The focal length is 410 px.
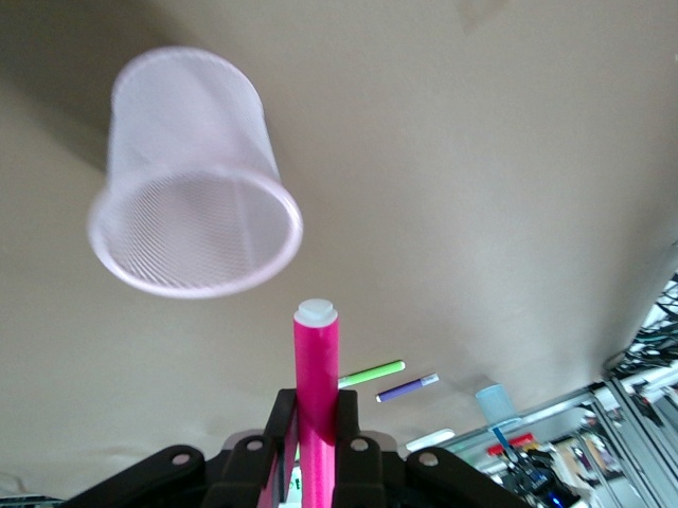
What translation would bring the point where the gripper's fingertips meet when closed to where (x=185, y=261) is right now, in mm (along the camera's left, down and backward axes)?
(75, -60, -60)

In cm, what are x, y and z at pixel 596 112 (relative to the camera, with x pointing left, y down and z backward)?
(-21.1, -12.1, -33.8)

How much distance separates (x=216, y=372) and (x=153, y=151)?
16.87 inches

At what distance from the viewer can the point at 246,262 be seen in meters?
0.226

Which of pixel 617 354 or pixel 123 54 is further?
pixel 617 354

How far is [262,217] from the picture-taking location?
22.4cm

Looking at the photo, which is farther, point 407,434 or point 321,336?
point 407,434

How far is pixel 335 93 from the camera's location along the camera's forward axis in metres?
0.255

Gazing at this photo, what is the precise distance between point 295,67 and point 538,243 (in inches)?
15.24

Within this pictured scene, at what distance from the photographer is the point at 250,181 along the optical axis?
6.60 inches

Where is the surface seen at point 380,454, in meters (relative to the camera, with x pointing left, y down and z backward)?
(-0.011, 0.055, -0.114)

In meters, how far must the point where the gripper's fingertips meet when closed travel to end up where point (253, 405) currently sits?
0.568

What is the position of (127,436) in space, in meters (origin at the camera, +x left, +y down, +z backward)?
(0.333, 0.277, -0.632)

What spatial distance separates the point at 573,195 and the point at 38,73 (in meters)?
0.459

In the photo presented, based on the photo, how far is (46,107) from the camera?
21.3 centimetres

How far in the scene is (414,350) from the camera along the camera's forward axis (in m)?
0.685

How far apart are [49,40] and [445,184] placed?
0.284 metres

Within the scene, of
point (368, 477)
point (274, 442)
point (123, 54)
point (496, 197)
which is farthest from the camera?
point (496, 197)

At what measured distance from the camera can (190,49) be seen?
0.689ft

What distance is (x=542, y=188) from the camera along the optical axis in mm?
404

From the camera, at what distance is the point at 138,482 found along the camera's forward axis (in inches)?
3.90

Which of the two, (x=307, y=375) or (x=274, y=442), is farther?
(x=307, y=375)

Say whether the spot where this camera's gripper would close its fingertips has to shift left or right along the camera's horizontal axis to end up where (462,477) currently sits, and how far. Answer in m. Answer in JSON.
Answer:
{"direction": "right", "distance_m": 0.040}

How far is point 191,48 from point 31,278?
0.224 metres

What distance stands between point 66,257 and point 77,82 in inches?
5.83

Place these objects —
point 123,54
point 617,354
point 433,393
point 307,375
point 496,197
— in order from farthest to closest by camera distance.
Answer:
1. point 617,354
2. point 433,393
3. point 496,197
4. point 123,54
5. point 307,375

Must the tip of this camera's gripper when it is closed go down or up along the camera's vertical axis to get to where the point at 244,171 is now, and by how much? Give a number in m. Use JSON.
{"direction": "up", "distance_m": 0.097}
